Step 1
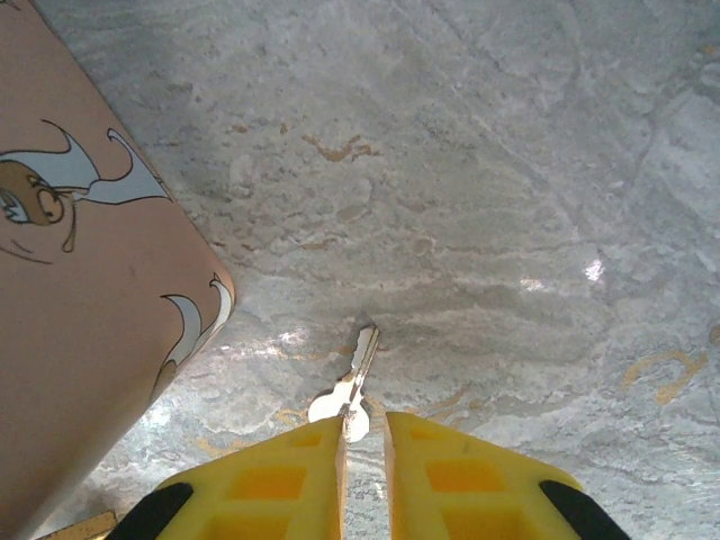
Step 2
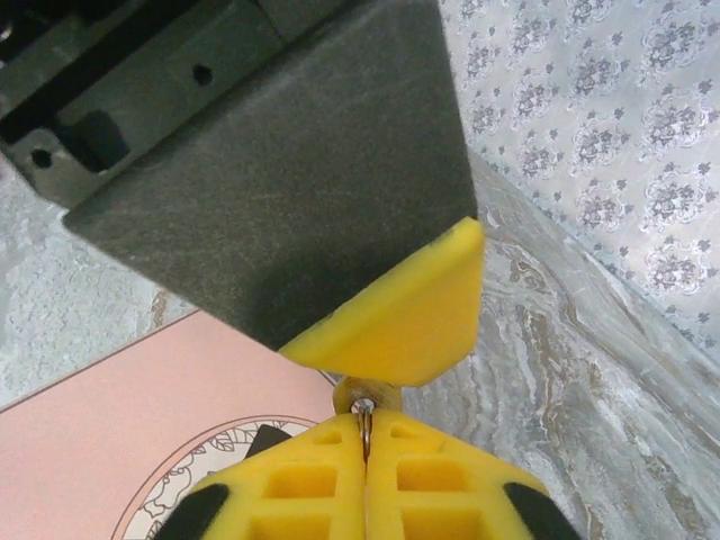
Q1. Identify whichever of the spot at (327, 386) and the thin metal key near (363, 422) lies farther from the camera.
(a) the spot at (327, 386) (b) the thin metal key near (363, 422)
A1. (a)

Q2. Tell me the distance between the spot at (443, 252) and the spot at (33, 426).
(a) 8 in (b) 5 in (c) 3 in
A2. (a)

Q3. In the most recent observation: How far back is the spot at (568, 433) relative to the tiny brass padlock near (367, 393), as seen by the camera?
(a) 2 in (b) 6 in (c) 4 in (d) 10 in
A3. (d)

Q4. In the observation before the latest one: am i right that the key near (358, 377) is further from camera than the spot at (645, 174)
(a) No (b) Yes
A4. (b)

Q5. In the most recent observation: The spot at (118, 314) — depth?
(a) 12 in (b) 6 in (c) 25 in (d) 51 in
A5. (a)

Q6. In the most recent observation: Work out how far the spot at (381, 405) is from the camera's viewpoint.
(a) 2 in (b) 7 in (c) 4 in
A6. (c)

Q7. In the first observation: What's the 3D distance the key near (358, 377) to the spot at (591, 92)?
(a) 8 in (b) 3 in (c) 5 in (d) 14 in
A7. (b)

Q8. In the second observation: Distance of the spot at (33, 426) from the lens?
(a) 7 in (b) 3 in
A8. (a)

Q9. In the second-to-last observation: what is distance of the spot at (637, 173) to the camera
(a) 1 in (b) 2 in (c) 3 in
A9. (c)

